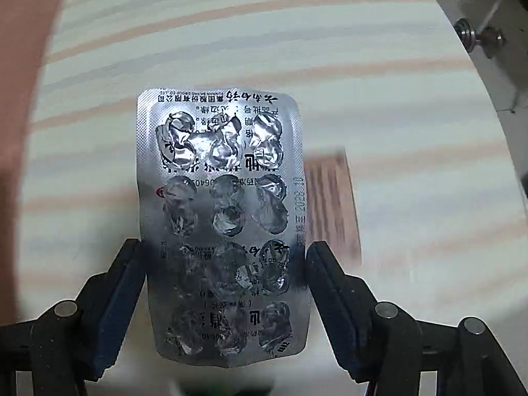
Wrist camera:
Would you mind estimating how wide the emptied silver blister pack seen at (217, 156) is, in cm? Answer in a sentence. Edge to edge, the emptied silver blister pack seen at (217, 156) spans 5.7 centimetres.
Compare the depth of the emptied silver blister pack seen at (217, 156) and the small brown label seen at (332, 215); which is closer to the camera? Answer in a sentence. In the comparison between the emptied silver blister pack seen at (217, 156) and the small brown label seen at (332, 215), the closer to the camera is the emptied silver blister pack.
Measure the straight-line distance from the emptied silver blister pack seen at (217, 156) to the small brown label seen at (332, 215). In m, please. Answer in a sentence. From the emptied silver blister pack seen at (217, 156) to the small brown label seen at (332, 215) it is 0.122 metres.
